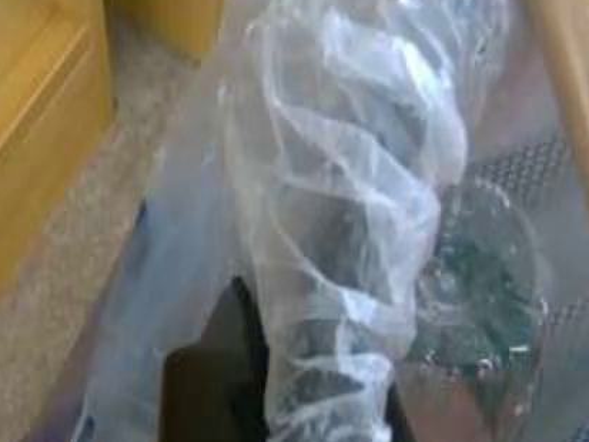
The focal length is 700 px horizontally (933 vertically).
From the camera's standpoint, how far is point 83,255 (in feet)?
1.684

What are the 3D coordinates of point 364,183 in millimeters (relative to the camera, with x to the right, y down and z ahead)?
(11, -4, 116)

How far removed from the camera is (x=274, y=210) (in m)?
0.119

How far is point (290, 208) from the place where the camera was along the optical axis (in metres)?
0.118

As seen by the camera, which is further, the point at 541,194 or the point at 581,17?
the point at 541,194

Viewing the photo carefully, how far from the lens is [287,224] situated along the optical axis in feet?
0.384

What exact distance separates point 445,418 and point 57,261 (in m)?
0.395

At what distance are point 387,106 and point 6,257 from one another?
42.6cm

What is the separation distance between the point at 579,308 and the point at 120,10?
0.500 m

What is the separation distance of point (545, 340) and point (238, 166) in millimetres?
102

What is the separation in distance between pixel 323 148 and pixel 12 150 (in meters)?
0.383

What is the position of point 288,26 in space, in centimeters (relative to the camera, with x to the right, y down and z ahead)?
(-0.2, -2.5, 12.6)

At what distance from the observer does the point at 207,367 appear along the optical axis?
11.7 centimetres

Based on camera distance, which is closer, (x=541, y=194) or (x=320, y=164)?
(x=320, y=164)

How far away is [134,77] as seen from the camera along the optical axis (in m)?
0.583

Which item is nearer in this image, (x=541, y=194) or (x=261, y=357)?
(x=261, y=357)

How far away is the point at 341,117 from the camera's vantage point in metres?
0.119

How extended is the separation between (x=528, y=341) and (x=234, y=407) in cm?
9.8

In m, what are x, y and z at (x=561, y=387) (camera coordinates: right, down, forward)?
(0.069, 0.033, 0.189)

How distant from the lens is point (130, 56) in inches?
23.33

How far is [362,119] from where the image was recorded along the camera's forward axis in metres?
0.119
